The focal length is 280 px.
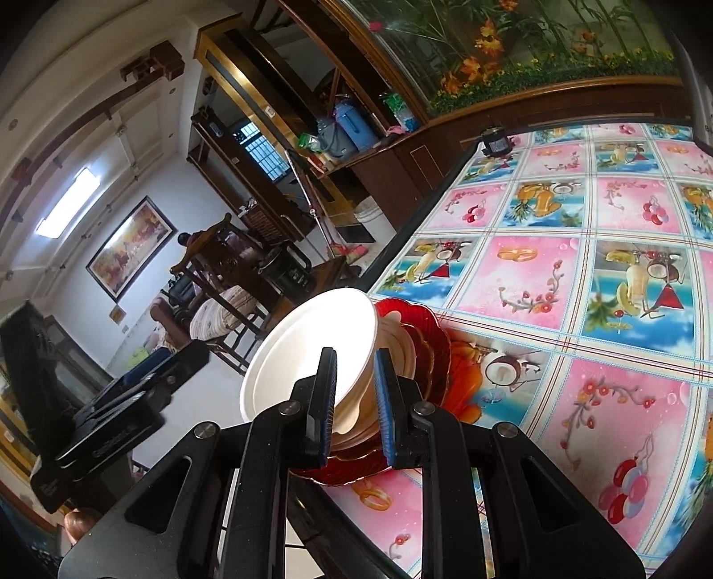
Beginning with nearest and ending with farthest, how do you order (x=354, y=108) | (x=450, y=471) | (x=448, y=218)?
(x=450, y=471)
(x=448, y=218)
(x=354, y=108)

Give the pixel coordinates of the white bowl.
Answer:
[312,348]

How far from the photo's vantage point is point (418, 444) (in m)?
0.068

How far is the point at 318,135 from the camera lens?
1.689 metres

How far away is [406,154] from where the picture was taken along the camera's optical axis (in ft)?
4.251

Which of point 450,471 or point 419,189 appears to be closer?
point 450,471

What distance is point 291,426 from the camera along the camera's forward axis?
72mm

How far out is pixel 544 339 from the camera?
7.62 inches

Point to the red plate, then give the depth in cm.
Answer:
[430, 339], 23.3 cm

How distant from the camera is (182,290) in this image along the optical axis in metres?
3.528

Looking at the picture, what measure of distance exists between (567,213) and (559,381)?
0.713ft

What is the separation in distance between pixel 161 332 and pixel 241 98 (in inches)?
129.38

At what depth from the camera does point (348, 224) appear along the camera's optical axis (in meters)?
2.316

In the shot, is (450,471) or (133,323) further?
(133,323)

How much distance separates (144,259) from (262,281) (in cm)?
368.4

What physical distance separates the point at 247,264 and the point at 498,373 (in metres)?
1.223

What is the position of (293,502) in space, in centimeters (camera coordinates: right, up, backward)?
(-6.2, -21.8, -22.4)

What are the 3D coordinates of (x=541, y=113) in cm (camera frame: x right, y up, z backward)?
(72.9, 69.6, -70.9)

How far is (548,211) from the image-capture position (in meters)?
0.280
